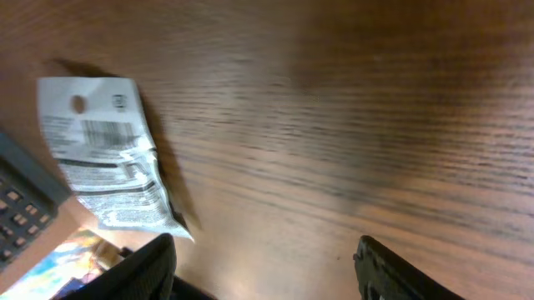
**Question:** from the fingertips to the white plastic packet, what's the x, y, z offset in millimetres? axes are x forward, y left, z up.
**Answer:** (61, 100, 54)

**Question:** Assuming the axes x forward, y left, z up, what is the location of the barcode in millimetres relative to the camera?
**Answer:** (160, 95, 9)

